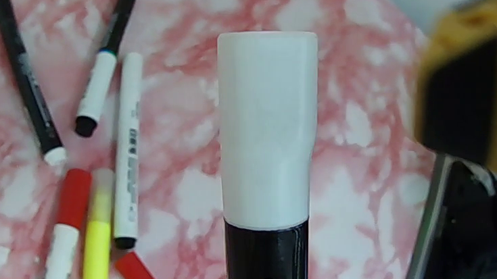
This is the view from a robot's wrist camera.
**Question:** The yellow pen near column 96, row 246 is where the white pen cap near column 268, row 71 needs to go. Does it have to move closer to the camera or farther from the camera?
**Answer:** farther

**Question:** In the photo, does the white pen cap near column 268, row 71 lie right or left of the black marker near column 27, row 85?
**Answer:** right

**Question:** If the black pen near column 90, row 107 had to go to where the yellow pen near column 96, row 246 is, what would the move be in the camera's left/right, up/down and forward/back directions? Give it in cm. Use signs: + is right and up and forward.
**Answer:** [1.5, -8.6, -3.2]

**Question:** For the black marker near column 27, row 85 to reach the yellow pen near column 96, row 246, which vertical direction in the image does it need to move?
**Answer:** down

